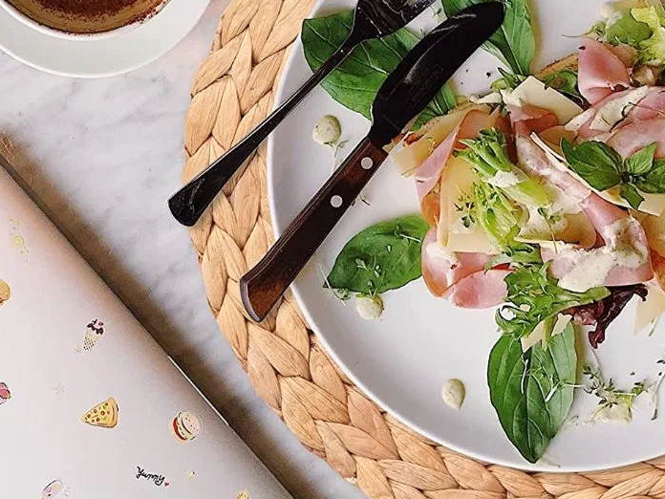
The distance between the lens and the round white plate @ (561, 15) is 759 mm.
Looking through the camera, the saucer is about 754 mm away.
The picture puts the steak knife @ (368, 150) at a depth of 748 mm.
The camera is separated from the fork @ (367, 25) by 741 mm.
